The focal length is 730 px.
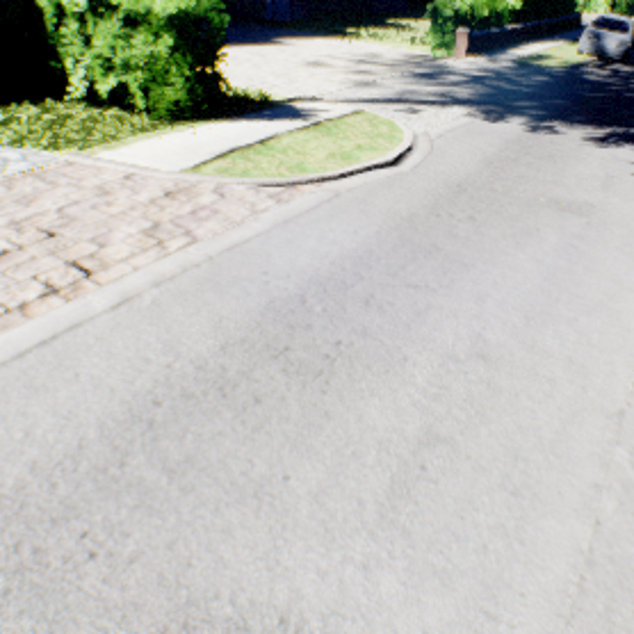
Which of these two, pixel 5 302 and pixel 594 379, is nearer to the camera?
pixel 594 379

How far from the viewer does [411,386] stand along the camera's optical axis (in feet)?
19.8

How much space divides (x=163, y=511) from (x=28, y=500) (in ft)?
2.57

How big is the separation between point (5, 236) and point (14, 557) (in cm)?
441

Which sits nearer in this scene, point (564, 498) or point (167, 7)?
point (564, 498)

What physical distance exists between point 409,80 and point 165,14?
27.2 ft

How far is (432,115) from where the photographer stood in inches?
578

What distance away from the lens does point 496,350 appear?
258 inches

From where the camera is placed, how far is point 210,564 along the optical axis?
14.8 ft

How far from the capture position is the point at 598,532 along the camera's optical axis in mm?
4726

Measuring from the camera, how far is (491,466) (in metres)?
5.23

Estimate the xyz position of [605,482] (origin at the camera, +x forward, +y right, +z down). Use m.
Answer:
(5.12, 2.00, 1.10)

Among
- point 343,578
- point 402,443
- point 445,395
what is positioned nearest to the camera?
point 343,578

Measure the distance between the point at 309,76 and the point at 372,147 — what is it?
673 centimetres

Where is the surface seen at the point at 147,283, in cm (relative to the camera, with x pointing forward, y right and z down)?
(736, -156, -39)

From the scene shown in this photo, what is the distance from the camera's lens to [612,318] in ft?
23.5

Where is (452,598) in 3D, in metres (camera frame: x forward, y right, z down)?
(4.32, 0.78, 1.48)

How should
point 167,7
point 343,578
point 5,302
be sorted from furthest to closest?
point 167,7, point 5,302, point 343,578

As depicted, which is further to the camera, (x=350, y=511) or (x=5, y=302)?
(x=5, y=302)

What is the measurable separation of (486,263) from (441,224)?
1.19m

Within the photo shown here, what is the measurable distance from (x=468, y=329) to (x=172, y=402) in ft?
8.89

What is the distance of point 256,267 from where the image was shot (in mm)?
7763

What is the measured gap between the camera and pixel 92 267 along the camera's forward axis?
7593 mm
